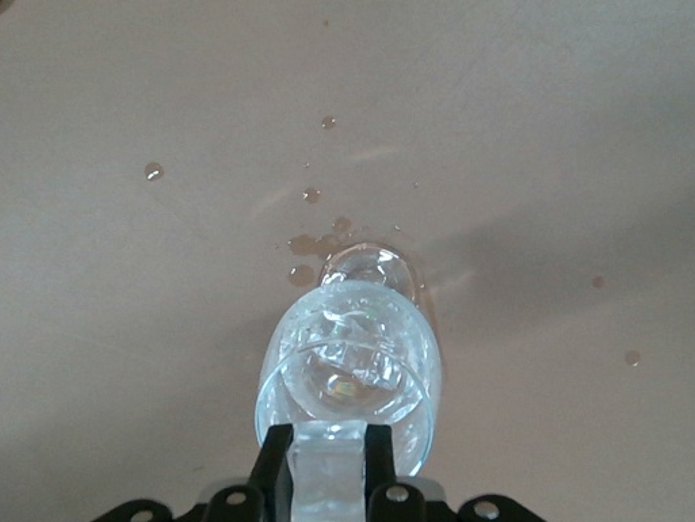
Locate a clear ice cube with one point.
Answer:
(329,482)

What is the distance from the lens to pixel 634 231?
0.350 m

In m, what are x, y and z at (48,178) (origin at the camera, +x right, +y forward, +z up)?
(-0.215, 0.381, 0.059)

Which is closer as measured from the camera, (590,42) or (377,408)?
(377,408)

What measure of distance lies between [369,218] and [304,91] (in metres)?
0.096

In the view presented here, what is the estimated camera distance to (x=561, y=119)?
0.342m

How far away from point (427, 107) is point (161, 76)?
18.2cm

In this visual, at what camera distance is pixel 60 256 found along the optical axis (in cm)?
39.1

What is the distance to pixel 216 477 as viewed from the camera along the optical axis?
41.3cm

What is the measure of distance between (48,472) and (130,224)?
22.0cm

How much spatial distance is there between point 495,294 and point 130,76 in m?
0.294

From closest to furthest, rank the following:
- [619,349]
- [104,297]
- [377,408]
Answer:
[377,408] → [619,349] → [104,297]

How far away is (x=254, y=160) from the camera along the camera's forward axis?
1.198 feet

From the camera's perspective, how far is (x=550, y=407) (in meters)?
0.379

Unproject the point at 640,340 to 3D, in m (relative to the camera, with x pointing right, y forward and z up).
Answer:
(0.208, 0.364, -0.057)

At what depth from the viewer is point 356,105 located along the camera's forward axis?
35.2cm

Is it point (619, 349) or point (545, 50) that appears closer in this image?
point (545, 50)

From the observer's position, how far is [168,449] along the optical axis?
0.413 metres
